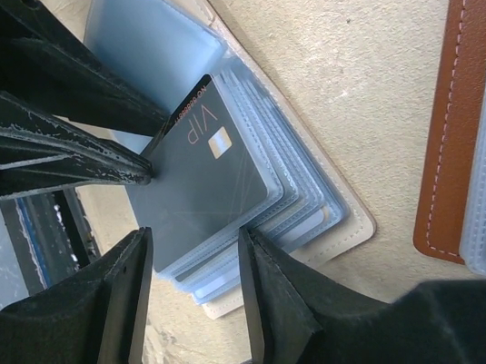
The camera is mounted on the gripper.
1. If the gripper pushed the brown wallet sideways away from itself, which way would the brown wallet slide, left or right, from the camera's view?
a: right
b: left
a: right
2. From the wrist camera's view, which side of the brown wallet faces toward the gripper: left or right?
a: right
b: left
b: left
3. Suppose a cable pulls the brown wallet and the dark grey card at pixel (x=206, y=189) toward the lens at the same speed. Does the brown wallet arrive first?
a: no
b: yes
b: yes
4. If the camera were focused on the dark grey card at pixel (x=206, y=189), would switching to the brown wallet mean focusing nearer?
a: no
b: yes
b: yes
